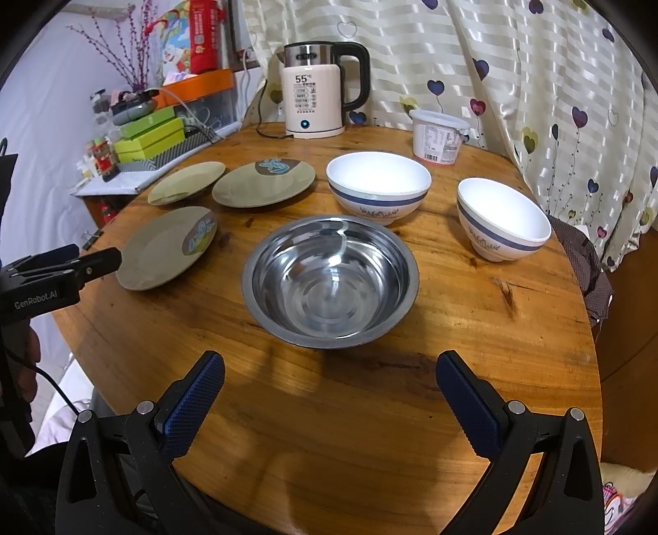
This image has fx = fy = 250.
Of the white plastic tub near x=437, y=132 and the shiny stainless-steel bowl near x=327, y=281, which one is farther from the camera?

The white plastic tub

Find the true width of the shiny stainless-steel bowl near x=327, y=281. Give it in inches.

5.0 in

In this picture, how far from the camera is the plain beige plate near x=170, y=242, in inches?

10.8 in

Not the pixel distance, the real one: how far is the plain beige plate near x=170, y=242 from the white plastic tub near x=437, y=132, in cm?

44.8 cm

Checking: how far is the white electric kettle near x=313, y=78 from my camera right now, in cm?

40.6 cm

